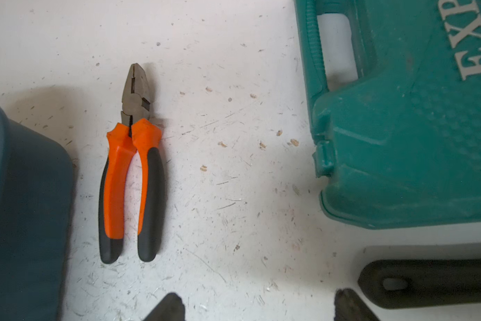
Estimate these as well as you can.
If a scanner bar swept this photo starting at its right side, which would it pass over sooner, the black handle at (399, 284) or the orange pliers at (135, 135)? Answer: the black handle
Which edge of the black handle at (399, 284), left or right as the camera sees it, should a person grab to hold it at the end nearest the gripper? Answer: left
